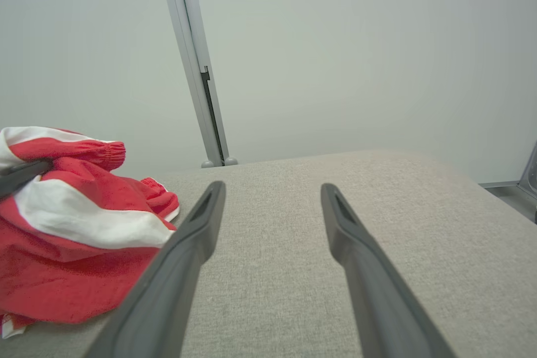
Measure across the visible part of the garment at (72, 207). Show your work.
Real span ≈ 14.8 cm
Edges: (66, 130), (81, 322)
Span in pixels = √((81 - 66)² + (322 - 130)²) = 193 px
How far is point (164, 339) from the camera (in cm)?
5.2
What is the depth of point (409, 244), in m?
0.230
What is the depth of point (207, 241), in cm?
8.0
